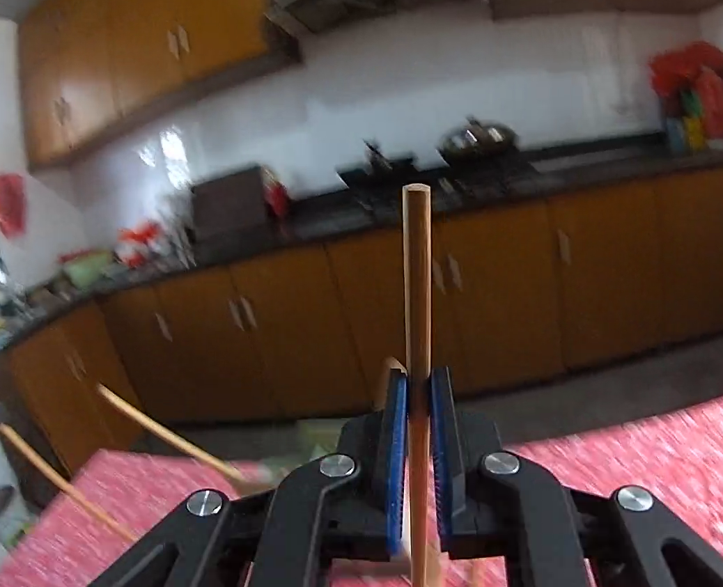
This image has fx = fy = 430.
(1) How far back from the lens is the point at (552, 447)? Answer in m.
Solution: 0.423 meters
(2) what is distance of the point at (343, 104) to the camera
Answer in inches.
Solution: 70.5 inches
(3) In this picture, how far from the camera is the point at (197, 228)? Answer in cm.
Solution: 201.3 centimeters
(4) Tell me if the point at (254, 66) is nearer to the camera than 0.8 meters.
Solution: No
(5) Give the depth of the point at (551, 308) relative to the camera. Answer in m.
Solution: 1.376 meters
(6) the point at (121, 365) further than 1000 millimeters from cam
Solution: Yes
